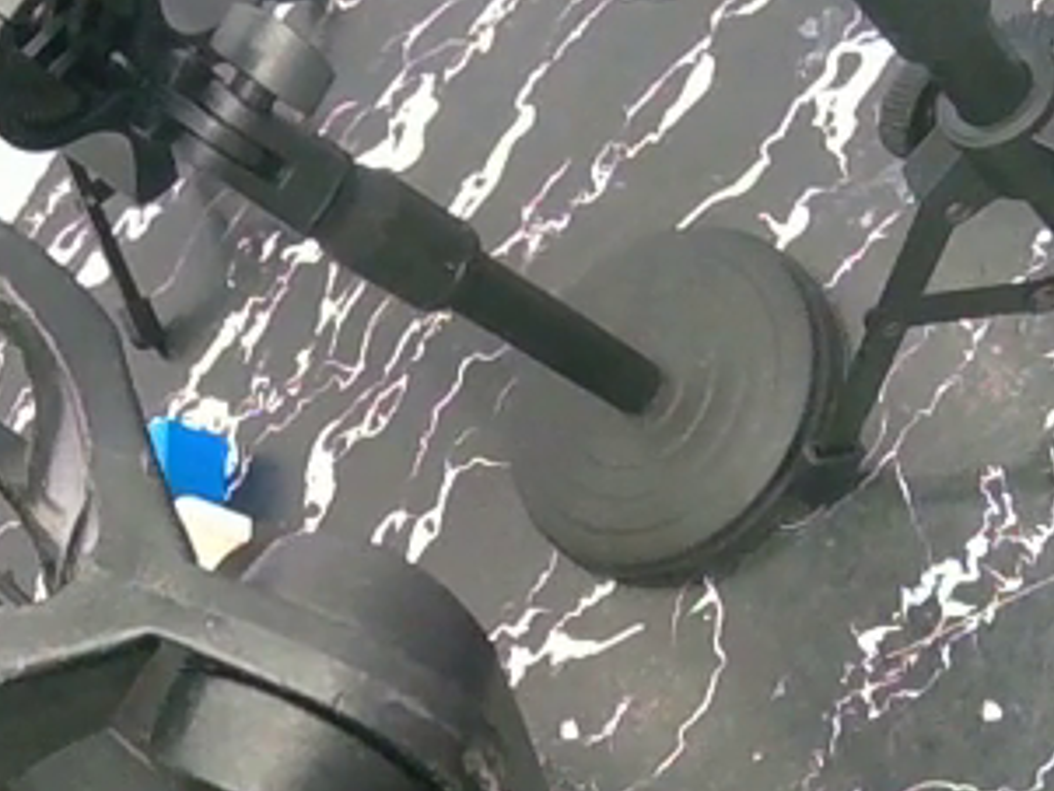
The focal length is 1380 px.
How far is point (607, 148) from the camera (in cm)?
46.4
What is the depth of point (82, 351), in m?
0.114
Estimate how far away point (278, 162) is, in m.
0.295
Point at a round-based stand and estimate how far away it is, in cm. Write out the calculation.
Position in the image: (663, 495)
Opposite edges: (591, 567), (756, 238)
Apparent size = √((756 - 591)² + (567 - 238)²) = 368 px
Real size ≈ 10.7 cm
Distance = focal length × real size / apparent size = 1380 × 10.7 / 368 = 40.1 cm
